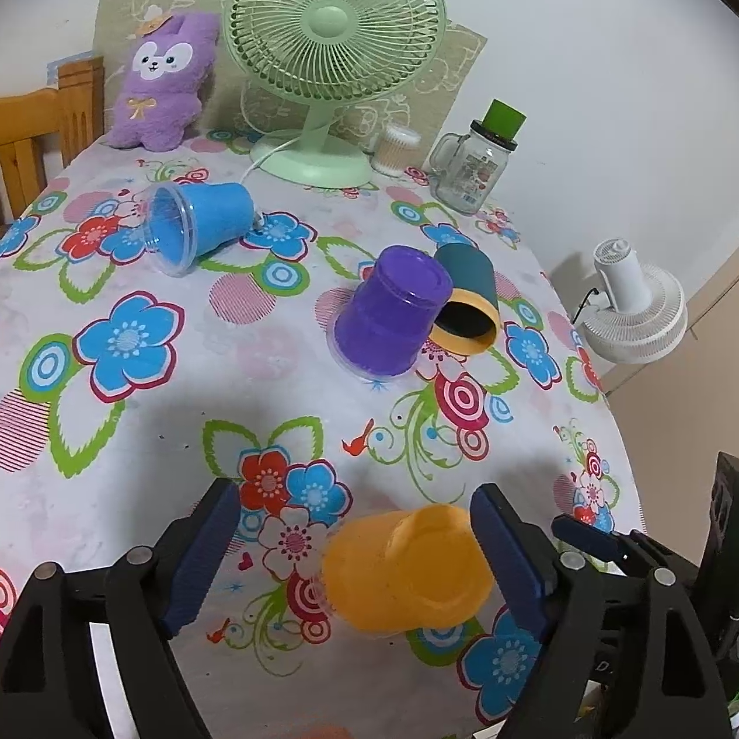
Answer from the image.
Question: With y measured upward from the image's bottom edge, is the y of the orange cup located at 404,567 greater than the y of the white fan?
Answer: no

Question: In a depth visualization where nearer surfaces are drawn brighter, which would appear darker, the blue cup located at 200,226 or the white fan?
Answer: the white fan

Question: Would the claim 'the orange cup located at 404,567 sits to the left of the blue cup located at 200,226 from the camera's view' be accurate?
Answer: no

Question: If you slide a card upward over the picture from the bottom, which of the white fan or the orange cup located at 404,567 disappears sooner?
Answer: the orange cup

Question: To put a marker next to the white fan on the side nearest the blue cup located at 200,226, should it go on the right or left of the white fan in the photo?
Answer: left

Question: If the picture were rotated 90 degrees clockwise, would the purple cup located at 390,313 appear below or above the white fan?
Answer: above

